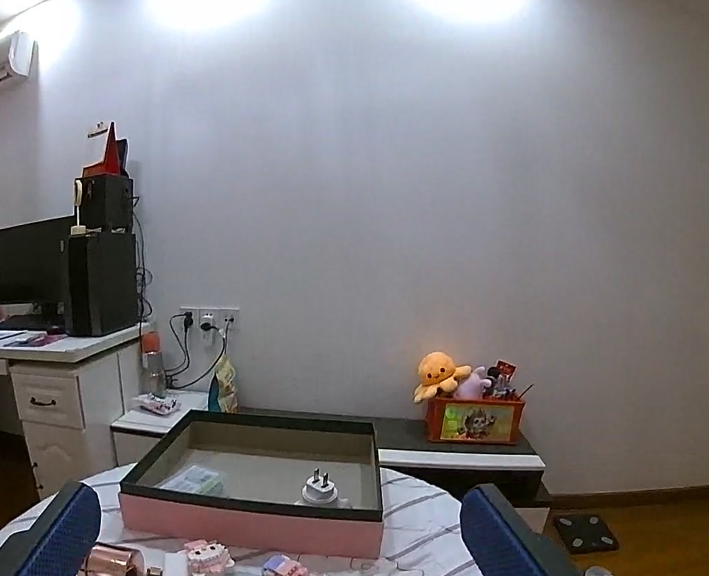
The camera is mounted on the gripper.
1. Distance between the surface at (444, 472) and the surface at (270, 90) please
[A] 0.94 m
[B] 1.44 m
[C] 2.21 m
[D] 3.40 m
B
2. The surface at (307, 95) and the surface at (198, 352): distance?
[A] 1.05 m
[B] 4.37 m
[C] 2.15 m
A
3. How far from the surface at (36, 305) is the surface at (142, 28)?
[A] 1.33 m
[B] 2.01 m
A
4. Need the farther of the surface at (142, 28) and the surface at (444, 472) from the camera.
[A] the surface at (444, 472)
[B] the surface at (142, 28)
B
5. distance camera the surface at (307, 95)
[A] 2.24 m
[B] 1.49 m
B
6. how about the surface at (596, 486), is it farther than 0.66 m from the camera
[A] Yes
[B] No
A
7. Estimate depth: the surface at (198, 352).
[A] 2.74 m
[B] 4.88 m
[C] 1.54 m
C
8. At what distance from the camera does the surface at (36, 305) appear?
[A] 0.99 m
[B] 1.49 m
B
